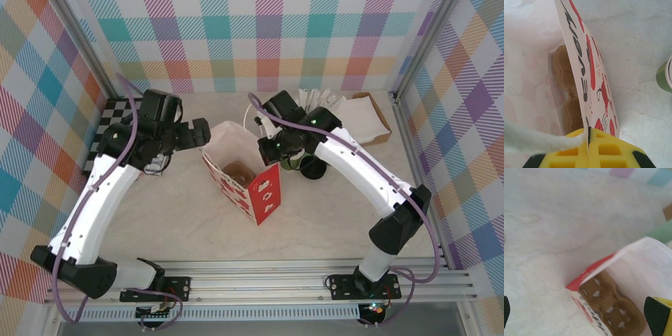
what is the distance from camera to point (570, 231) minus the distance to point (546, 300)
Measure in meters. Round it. roughly 0.08 m
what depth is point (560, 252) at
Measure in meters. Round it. roughly 0.42 m
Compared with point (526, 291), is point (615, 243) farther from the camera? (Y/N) Y
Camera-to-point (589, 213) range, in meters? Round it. roughly 0.49 m
